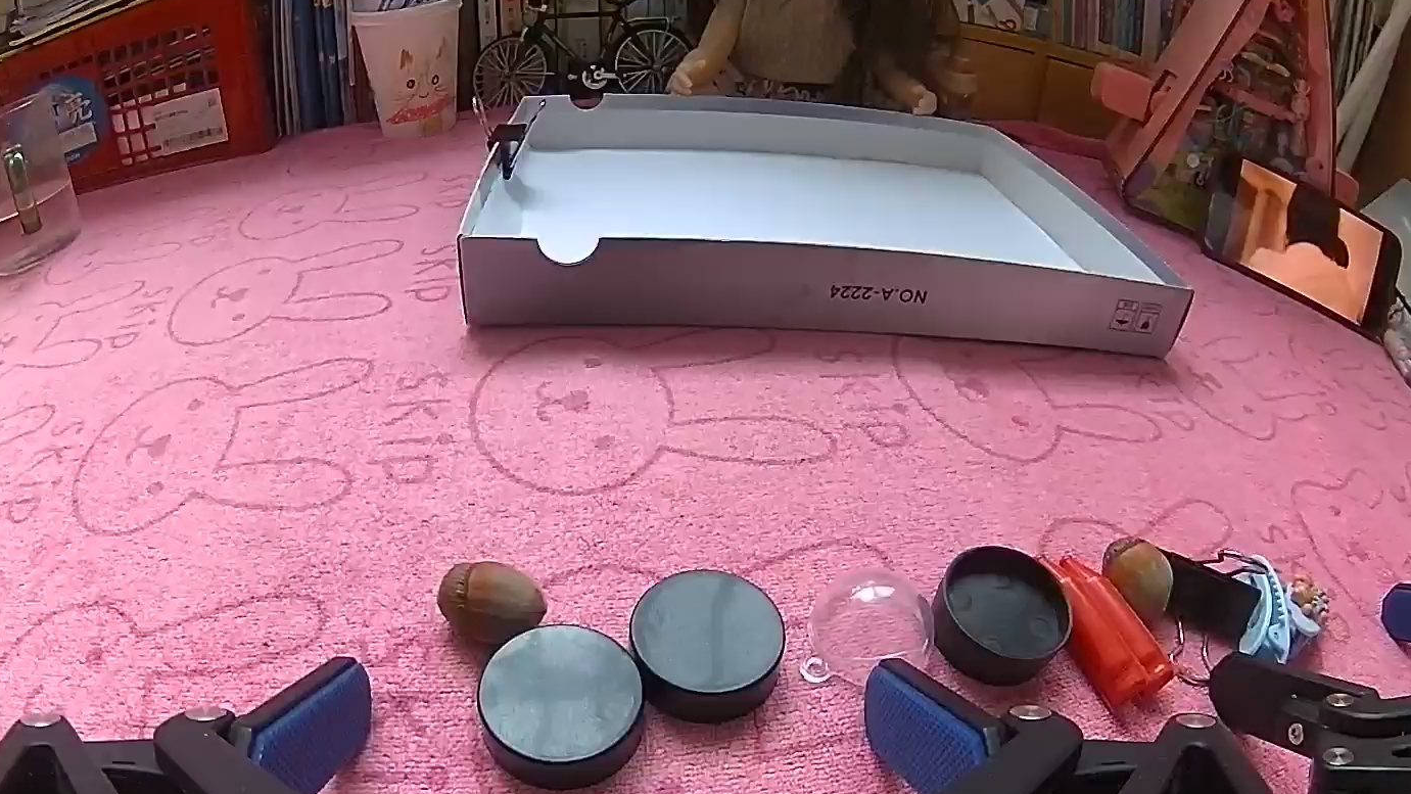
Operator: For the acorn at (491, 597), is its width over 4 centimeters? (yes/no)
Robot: No
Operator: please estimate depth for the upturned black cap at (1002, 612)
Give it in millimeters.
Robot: 163 millimeters
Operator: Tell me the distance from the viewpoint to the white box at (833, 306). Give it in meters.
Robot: 0.262 meters
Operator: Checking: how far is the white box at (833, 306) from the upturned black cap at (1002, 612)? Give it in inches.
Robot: 5.4 inches
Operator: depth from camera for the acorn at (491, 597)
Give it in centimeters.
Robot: 16.0 centimeters
